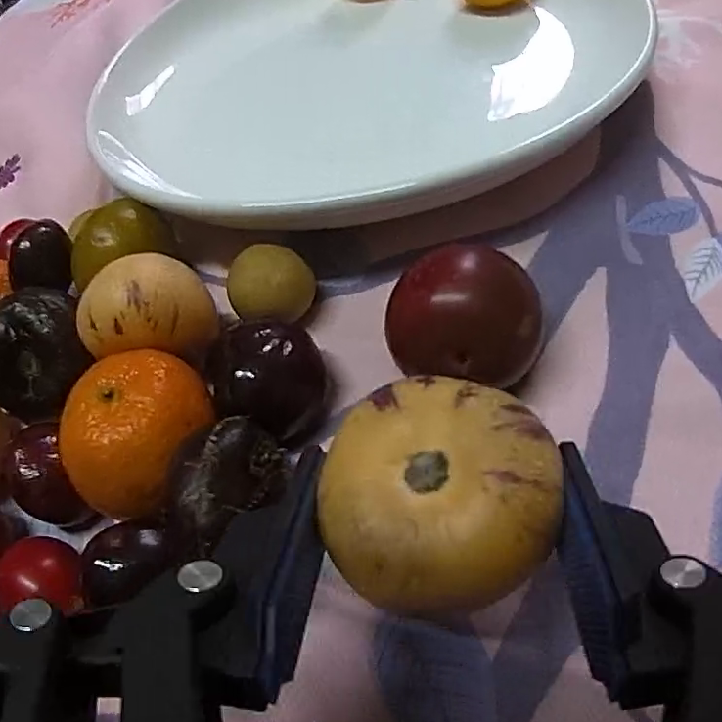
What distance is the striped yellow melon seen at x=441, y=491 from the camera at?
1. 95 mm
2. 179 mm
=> 1
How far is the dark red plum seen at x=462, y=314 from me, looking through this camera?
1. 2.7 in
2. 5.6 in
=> 2
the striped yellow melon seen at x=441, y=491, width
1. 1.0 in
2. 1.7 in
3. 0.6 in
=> 2
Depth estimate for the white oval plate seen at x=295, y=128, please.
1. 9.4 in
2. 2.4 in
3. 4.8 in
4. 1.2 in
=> 1
